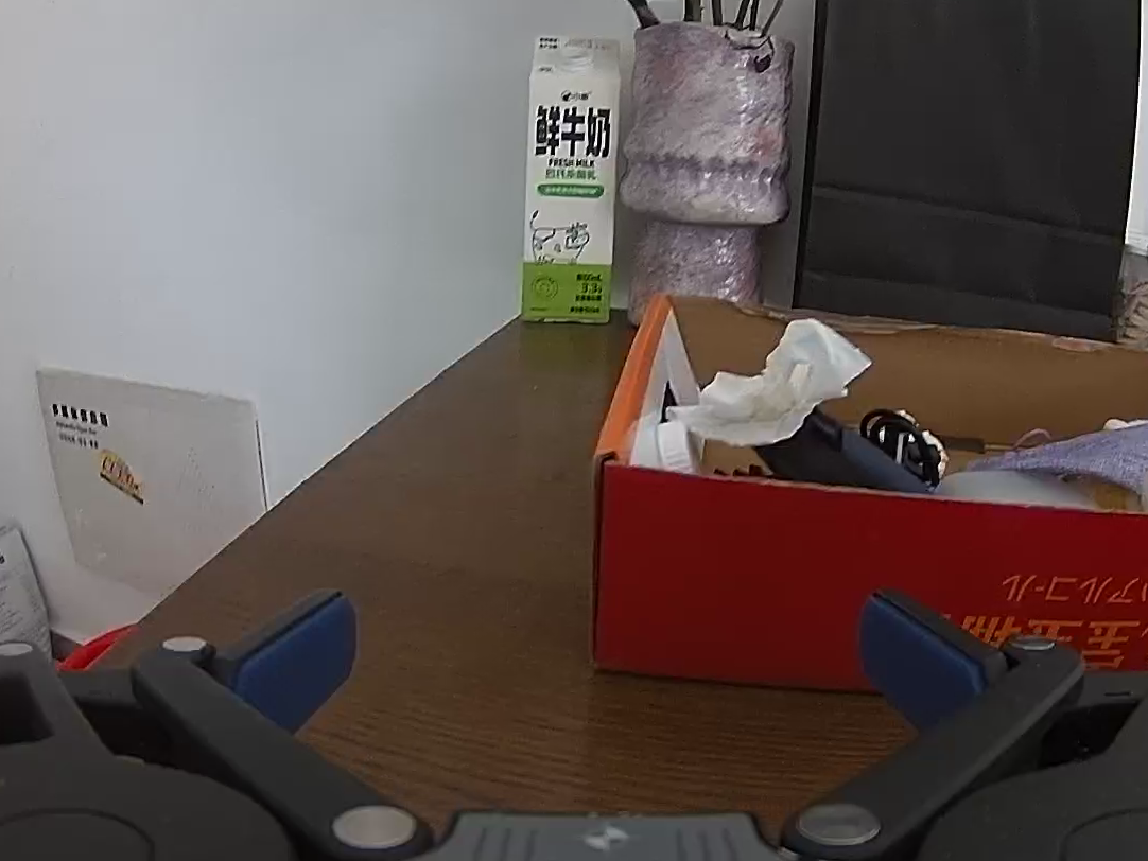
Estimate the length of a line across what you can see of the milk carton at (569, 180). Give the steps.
Physical size ≈ 6.9 cm
Edge pixels: (527, 179), (614, 183)
Size in the image = √((614 - 527)² + (183 - 179)²) = 87 px
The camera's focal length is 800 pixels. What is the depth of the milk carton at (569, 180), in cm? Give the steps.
Distance from the camera = focal length × physical size / size in the image = 800 × 6.9 / 87 = 63.4 cm
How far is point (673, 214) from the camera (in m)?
0.579
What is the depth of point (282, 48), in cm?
72.6
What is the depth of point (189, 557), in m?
0.964
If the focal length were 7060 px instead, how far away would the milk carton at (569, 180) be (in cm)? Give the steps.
Distance from the camera = focal length × physical size / size in the image = 7060 × 6.9 / 87 = 559.9 cm
